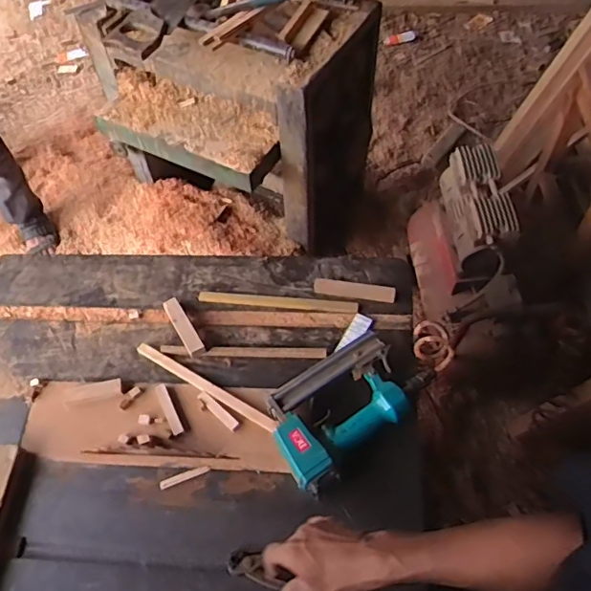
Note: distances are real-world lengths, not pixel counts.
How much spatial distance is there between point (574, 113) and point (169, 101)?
108.6cm

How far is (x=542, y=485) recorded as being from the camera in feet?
4.562

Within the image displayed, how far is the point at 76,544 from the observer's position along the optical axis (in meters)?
0.783

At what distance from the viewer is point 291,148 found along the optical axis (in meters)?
1.338

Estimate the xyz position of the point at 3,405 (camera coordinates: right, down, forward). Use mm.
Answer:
(-483, 183, 893)

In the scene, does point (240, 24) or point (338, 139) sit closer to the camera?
point (240, 24)

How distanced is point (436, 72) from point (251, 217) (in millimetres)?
1501

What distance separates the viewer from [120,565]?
767 mm

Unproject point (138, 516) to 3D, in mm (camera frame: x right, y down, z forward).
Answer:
(-231, 325, 793)

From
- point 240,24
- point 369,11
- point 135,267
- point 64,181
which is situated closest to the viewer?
point 135,267

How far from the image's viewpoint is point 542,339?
1.192 meters

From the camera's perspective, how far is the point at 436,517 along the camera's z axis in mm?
1252

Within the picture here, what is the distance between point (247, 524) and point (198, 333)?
1.025 feet

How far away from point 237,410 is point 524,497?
92.6 cm

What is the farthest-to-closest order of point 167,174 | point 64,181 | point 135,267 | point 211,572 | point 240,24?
point 64,181
point 167,174
point 240,24
point 135,267
point 211,572

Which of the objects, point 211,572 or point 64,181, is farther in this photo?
point 64,181

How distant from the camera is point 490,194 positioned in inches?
49.83

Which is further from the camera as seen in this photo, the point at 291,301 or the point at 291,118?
the point at 291,118

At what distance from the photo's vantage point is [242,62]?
1341 millimetres

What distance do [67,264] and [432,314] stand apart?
92.8 centimetres

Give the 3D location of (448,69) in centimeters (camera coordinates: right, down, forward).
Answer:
(76.0, -112.0, 267.6)

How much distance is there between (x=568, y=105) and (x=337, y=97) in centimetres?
62.1

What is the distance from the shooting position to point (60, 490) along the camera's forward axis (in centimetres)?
81.6
